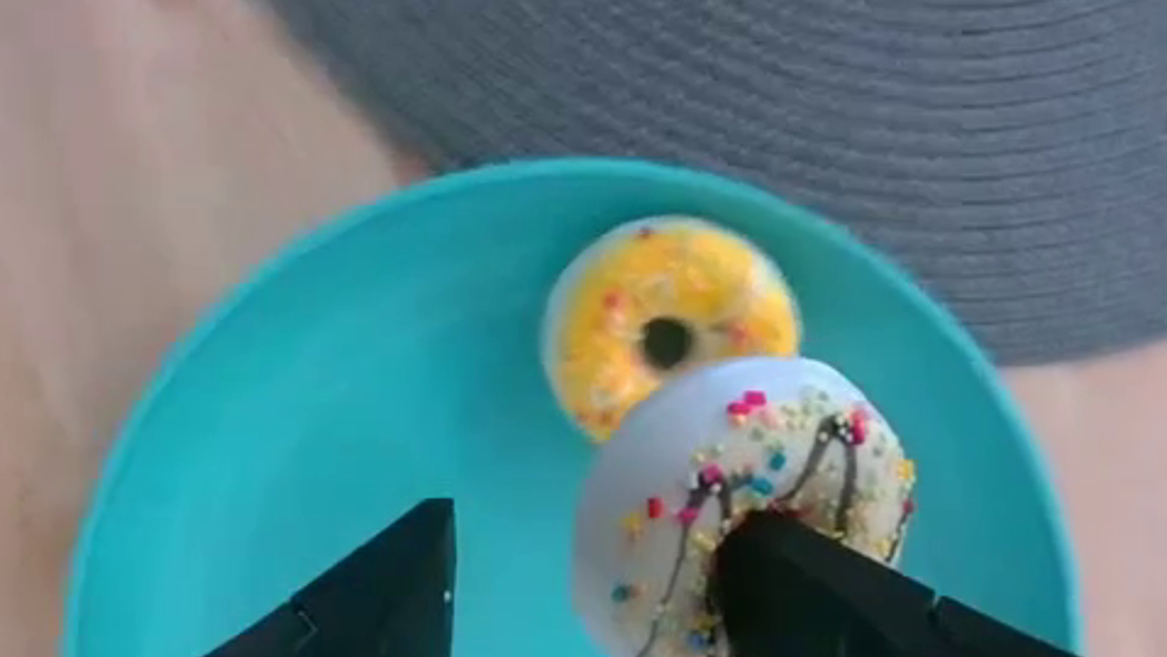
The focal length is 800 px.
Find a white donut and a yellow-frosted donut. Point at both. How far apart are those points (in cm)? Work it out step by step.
White donut: pixel (692, 499), depth ≈ 9.0 cm
Yellow-frosted donut: pixel (667, 326), depth ≈ 14.9 cm
Difference in the image plane ≈ 2.7 cm
Depth difference = 14.9 - 9.0 = 5.9 cm
Distance = sqrt(difference in the image plane^2 + depth difference^2) = sqrt(2.7^2 + 5.9^2) = 6.5 cm
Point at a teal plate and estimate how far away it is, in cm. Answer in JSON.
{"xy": [313, 435], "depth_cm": 16.5}
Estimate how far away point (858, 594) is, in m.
0.077
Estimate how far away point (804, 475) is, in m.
0.091
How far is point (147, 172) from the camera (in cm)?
16.6
